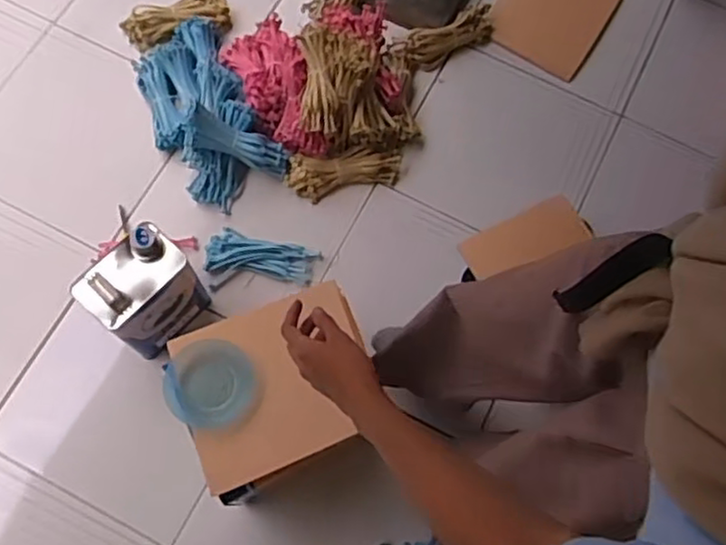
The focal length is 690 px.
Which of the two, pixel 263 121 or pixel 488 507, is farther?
pixel 263 121

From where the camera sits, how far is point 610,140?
4.594 feet

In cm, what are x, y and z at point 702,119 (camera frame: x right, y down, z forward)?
(69.1, -31.3, 139.8)

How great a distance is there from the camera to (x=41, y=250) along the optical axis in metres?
1.291

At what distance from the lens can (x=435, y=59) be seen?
1.406 metres

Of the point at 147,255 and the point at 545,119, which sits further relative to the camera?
the point at 545,119

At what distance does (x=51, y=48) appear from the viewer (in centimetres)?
140.9

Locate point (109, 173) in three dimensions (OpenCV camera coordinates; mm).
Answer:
(-498, -194, 1344)

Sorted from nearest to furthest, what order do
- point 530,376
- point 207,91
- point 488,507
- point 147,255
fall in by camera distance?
point 488,507
point 530,376
point 147,255
point 207,91

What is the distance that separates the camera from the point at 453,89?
1402 mm

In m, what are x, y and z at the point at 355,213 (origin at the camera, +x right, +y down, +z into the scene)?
(-0.015, -0.114, 1.323)

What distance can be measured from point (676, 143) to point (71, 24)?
50.60 inches

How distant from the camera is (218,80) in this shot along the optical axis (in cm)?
131.5

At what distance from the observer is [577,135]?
1.404m

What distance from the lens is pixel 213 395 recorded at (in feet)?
3.231

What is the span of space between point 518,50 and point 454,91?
175 mm

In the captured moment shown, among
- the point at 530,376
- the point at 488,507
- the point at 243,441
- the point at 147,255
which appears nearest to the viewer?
the point at 488,507

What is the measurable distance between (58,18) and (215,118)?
487 mm

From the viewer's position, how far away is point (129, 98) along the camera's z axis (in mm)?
1382

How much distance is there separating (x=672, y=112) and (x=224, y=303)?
3.220 feet

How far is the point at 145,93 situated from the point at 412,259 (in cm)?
62.8

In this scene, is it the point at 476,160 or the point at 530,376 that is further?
the point at 476,160

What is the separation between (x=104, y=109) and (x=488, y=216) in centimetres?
79.9
